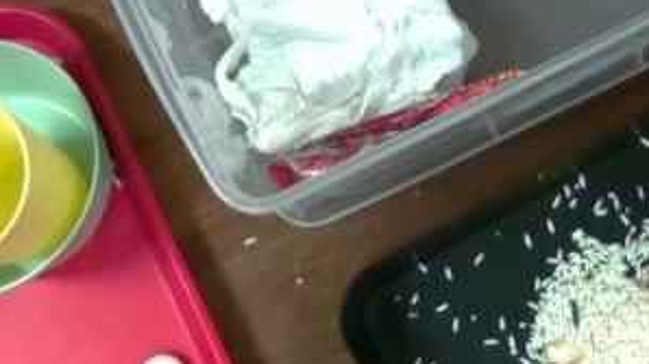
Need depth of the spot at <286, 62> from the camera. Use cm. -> 32.5 centimetres
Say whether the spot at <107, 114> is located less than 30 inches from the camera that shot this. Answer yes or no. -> yes
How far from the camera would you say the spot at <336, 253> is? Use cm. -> 35.2 centimetres
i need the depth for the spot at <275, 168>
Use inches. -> 13.6 inches
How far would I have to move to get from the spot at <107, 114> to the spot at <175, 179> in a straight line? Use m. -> 0.047 metres
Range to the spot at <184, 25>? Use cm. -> 36.1 centimetres
